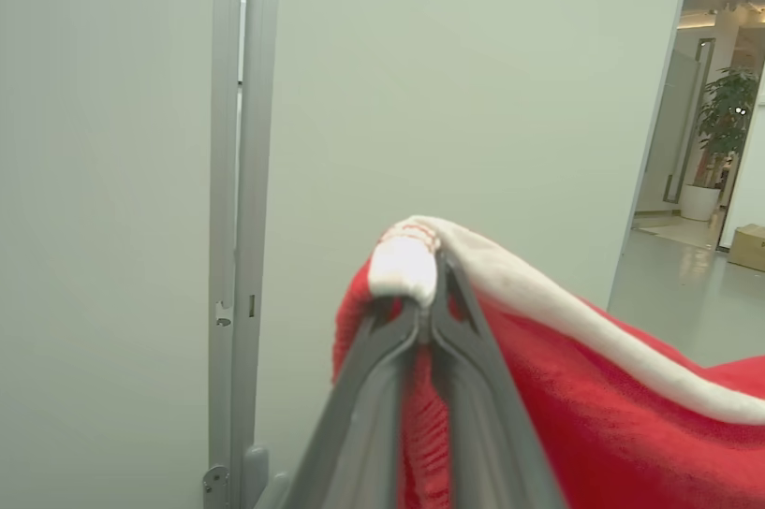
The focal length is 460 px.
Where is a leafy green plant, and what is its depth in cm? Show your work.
Position in the image: (731, 93)
Endpoints: (706, 187), (736, 67)
Size in the image = √((736 - 706)² + (187 - 67)²) = 124 px
Actual size ≈ 108.2 cm
Depth = focal length · actual size / size in the image = 460 · 108.2 / 124 = 401.4 cm
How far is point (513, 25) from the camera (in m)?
0.788
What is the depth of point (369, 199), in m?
0.718
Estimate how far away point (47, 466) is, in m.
0.506
